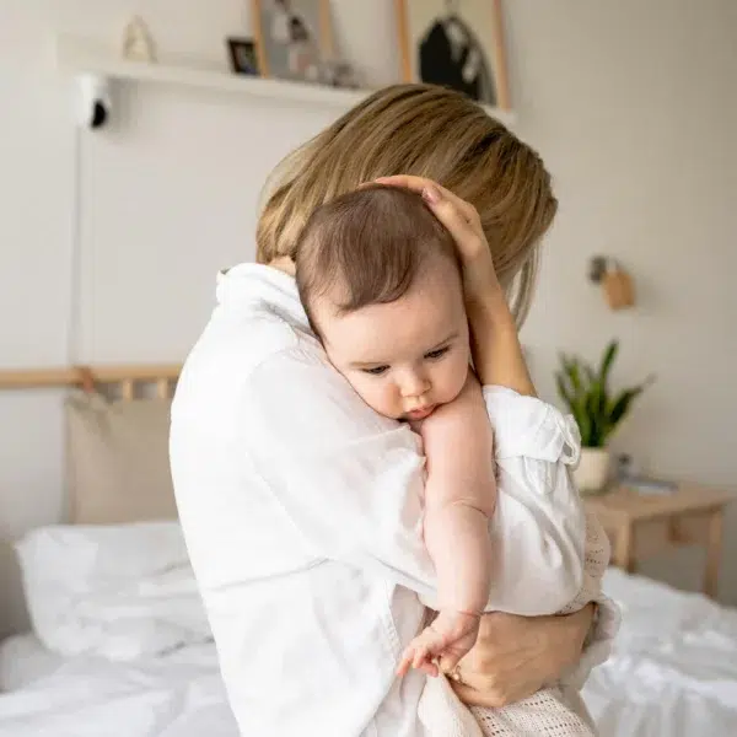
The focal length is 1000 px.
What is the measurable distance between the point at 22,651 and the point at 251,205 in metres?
1.25

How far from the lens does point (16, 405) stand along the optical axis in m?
2.37

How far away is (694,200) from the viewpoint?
3588mm

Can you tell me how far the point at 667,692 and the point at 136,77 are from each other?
181 cm

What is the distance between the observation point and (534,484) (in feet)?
3.04

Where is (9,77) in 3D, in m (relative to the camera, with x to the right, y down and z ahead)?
(-0.83, -0.67, 2.32)

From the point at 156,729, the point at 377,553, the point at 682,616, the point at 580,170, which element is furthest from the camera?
the point at 580,170

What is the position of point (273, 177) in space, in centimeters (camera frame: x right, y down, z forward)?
(-10, -20, 107)

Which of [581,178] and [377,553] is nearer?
[377,553]

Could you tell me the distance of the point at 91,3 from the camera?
2404 millimetres

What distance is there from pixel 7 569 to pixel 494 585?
5.88 feet

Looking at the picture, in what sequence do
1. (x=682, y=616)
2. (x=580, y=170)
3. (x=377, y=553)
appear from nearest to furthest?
(x=377, y=553) < (x=682, y=616) < (x=580, y=170)

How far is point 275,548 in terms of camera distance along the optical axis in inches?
35.2

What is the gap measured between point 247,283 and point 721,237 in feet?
10.0

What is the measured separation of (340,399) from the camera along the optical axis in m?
0.88

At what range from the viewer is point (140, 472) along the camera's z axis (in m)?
2.40

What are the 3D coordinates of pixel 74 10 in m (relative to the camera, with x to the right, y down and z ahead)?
(-0.70, -0.86, 2.39)

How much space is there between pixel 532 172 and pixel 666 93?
2649 mm

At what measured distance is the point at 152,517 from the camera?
239cm

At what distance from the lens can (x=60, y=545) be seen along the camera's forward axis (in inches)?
83.5

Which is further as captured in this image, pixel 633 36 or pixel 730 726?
pixel 633 36

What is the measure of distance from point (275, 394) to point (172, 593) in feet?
4.43

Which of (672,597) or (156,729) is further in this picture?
(672,597)
